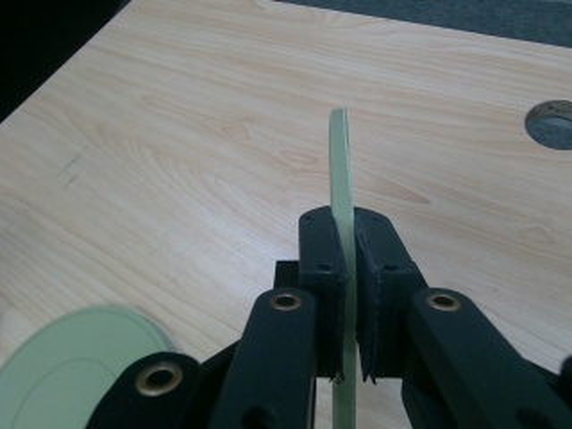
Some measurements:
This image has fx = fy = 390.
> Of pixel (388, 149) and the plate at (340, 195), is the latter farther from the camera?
No
